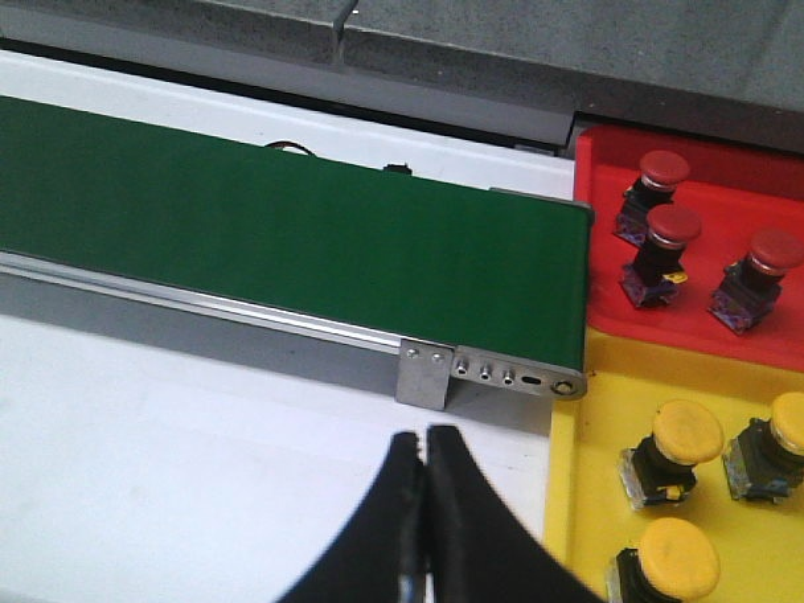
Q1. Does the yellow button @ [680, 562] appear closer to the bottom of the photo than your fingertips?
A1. yes

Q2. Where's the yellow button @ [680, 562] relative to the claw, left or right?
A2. right

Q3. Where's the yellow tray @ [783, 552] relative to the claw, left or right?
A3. right

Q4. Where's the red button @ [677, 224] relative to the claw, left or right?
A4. right

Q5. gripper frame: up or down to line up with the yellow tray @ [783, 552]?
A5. down

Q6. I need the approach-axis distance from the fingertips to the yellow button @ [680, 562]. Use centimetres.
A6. 14.8 centimetres

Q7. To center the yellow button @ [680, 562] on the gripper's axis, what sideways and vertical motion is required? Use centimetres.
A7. 11.8 centimetres right; 15.1 centimetres down

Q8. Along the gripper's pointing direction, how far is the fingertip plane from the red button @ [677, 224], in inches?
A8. 14.0 inches

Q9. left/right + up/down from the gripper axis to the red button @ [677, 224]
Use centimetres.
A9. 17.7 centimetres right; 3.9 centimetres down

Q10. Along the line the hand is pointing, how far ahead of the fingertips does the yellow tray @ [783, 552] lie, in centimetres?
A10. 21.9 centimetres

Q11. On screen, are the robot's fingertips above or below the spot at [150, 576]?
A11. above

